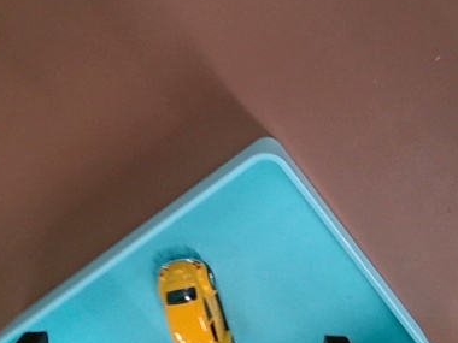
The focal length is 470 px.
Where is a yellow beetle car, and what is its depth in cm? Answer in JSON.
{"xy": [203, 339], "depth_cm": 38.2}
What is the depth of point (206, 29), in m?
0.343
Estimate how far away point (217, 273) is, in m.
0.402
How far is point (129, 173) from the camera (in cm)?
38.3
